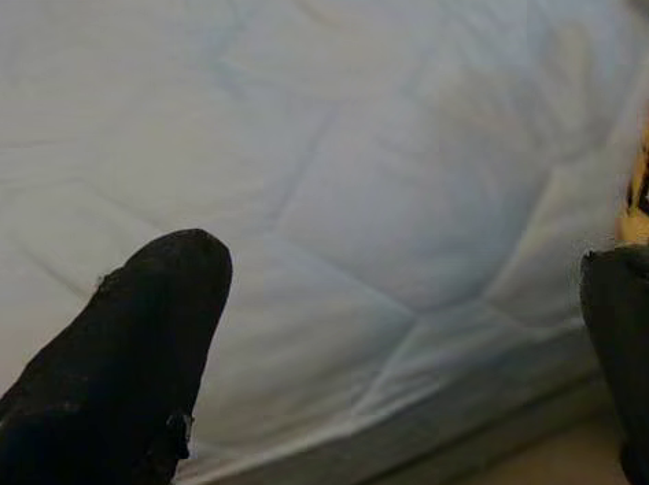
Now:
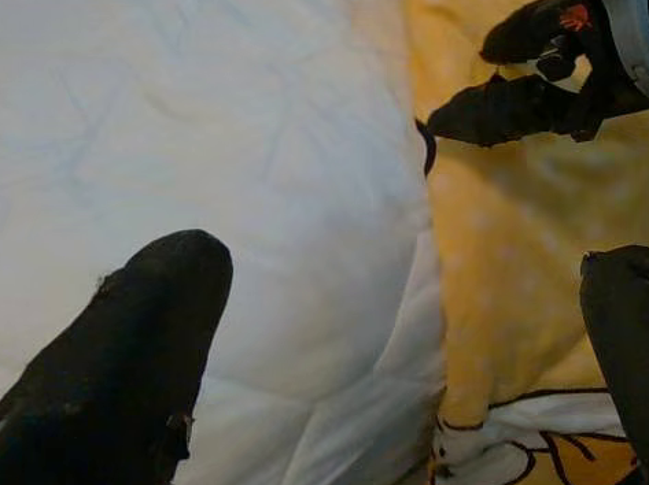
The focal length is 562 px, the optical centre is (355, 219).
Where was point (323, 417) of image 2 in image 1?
[424, 330]
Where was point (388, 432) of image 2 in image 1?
[479, 368]
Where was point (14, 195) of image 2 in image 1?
[167, 67]
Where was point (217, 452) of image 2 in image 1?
[320, 338]
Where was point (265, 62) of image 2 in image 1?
out of view
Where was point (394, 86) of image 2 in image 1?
[552, 20]
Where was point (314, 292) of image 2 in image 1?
[442, 203]
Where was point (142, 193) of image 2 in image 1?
[286, 83]
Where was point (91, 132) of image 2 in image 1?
[244, 22]
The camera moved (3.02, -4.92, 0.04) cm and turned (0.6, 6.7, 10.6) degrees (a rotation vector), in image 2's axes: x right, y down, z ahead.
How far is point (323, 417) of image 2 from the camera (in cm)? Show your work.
Match in image 1: (424, 330)
Lens distortion: small
Without the rotation = (424, 330) rotated by (-0.6, -6.7, -10.6) degrees = (378, 327)
Disparity in y = 327 - 417 = -90 px
Pixels from centre = 327 - 219 = 108 px
Depth = (focal length * move down - pixels from centre * move ahead) / disparity = (562 * (-4.92) - 108 * 0.04) / (-90) = (-2765.04 - 4.32) / (-90) = -2769.36 / (-90) = 30.8 cm
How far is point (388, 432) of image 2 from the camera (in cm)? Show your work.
Match in image 1: (479, 368)
Lens distortion: small
Without the rotation = (479, 368) rotated by (-0.6, -6.7, -10.6) degrees = (437, 352)
Disparity in y = 352 - 432 = -80 px
Pixels from centre = 352 - 219 = 133 px
Depth = (focal length * move down - pixels from centre * move ahead) / disparity = (562 * (-4.92) - 133 * 0.04) / (-80) = (-2765.04 - 5.32) / (-80) = -2770.36 / (-80) = 34.6 cm
